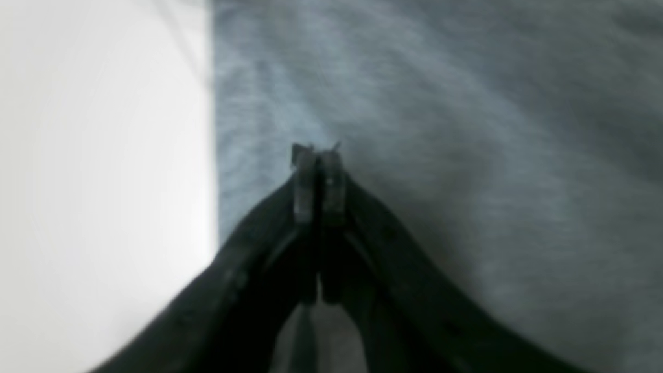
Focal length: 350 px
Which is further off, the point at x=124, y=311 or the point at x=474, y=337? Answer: The point at x=124, y=311
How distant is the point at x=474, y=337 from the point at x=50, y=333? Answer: 0.166 m
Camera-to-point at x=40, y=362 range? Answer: 0.137 m
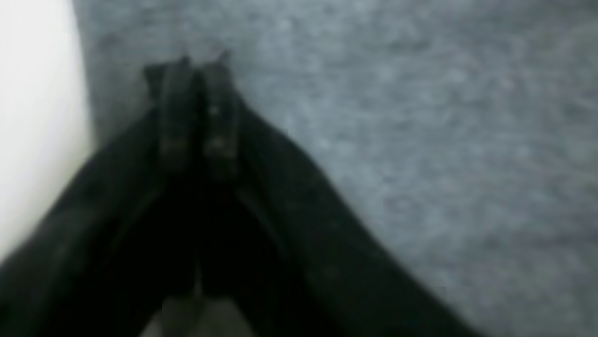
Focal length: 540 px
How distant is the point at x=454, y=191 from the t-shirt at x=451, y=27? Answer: 0.040 m
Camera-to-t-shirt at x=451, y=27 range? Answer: 0.135 m
